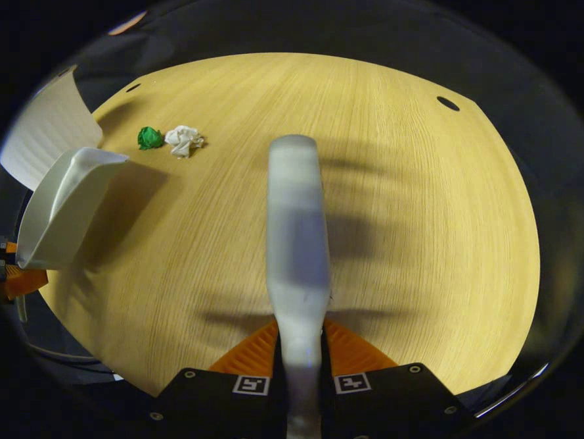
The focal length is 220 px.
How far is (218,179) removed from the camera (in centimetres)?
19.0

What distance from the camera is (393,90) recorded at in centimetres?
24.7

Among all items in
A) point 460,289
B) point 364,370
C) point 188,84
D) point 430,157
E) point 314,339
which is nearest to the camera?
point 364,370

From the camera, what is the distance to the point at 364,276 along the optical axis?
0.151m

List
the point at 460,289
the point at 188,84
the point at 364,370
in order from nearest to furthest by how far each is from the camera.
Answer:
the point at 364,370 < the point at 460,289 < the point at 188,84

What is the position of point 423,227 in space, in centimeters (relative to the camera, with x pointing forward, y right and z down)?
(16.2, 11.8, 0.6)

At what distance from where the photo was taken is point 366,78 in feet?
0.850

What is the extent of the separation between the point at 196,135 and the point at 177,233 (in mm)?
127

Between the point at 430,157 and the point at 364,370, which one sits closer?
the point at 364,370

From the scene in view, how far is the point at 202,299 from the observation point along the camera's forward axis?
0.152m

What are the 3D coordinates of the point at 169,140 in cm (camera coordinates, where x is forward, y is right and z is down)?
(19.3, -13.8, -10.3)

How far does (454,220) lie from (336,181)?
0.419 feet

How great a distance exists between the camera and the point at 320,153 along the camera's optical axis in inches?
7.66

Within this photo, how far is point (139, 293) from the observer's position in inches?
5.88

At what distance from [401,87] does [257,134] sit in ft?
0.900

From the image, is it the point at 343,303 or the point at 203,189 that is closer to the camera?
the point at 343,303

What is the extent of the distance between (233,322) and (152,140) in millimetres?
253

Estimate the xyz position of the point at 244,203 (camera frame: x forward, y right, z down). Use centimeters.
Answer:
(18.1, -4.1, -1.7)

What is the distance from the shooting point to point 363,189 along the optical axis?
17.8 cm

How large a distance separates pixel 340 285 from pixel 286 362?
0.261 feet

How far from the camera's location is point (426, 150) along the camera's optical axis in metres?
0.196

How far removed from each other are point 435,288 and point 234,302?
0.558 feet

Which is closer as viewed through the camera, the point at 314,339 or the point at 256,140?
the point at 314,339
